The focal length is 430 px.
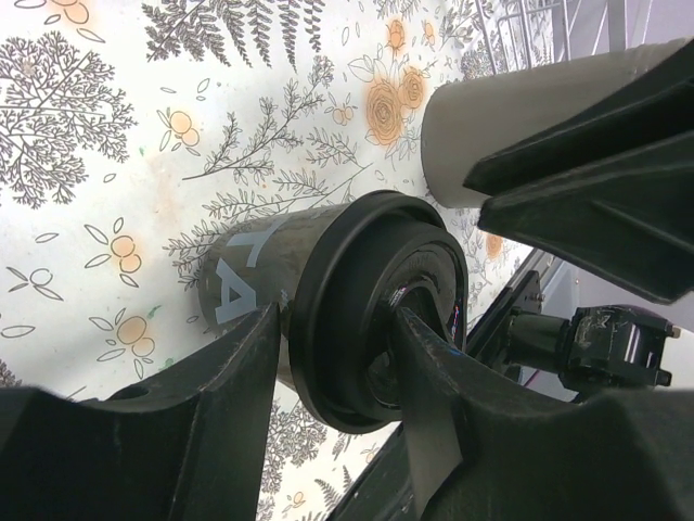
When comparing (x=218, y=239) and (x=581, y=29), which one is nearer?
(x=218, y=239)

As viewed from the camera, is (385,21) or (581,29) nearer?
(385,21)

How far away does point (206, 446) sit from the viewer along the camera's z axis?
0.071 metres

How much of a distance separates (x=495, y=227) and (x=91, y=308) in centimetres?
16.1

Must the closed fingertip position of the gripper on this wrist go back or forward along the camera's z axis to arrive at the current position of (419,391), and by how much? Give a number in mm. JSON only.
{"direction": "back", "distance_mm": 49}

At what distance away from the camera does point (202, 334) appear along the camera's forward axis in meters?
0.211

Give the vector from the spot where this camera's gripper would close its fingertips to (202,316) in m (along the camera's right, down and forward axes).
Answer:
(-0.066, 0.008, 0.060)

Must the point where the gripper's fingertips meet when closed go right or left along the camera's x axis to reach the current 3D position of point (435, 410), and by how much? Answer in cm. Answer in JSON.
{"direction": "right", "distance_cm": 2.0}

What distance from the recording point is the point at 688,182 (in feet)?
0.437

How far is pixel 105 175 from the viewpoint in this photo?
0.172 meters

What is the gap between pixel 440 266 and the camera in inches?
6.29

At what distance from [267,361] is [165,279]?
92mm

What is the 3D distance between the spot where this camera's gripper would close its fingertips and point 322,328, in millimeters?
19

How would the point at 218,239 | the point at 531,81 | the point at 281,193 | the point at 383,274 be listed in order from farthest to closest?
the point at 531,81 > the point at 281,193 > the point at 218,239 > the point at 383,274

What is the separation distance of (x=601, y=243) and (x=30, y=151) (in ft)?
0.688

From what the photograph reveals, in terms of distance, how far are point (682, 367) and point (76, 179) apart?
18.66 inches

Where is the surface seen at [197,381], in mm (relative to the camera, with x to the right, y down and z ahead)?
(-27, 22, 81)

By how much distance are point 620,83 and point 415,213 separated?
183mm

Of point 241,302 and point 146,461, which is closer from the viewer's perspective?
point 146,461

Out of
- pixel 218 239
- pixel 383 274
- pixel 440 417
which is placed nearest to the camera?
pixel 440 417

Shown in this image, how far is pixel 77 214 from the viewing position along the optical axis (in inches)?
6.51

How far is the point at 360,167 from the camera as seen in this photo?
28.5 centimetres

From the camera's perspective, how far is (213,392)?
0.075 metres

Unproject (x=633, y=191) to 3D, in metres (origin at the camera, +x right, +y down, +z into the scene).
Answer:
(0.096, -0.024, 0.137)

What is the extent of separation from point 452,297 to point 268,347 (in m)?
0.080

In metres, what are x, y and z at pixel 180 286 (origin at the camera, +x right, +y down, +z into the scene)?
(-0.074, 0.010, 0.200)

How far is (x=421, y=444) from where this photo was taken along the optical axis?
9.8 centimetres
